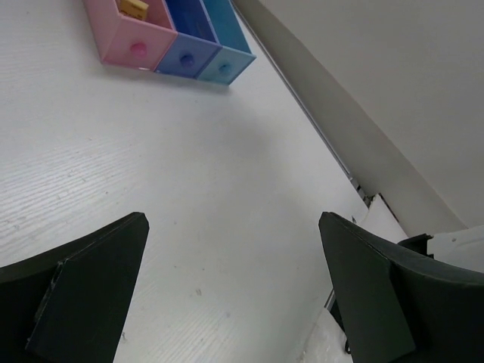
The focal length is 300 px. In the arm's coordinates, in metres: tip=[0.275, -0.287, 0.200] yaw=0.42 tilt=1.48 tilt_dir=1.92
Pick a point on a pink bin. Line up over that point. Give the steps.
Pink bin: at (133, 43)
Going straight down, the gripper lands at: (114, 290)
Offset right in the picture ≈ -0.057 m, ignoring height (the point only appears right of the landing spot because of the viewpoint)
Offset up in the picture ≈ 0.277 m
Picture right, in the arm's axes = (cos(yaw), sin(yaw)) = (cos(0.42), sin(0.42)) = (0.913, 0.408)
Picture up, in the arm's axes = (-sin(yaw), cos(yaw)) = (-0.408, 0.913)
Move = offset right × picture right + offset up × picture up = -0.057 × (0.913, 0.408) + 0.277 × (-0.408, 0.913) = (-0.165, 0.230) m
New position = tip + move = (0.275, -0.287) + (-0.165, 0.230) = (0.110, -0.057) m
Distance to move = √((-0.165)² + 0.230²) = 0.283 m
Lined up already (within 0.02 m)? 0.283 ≥ 0.02, so no
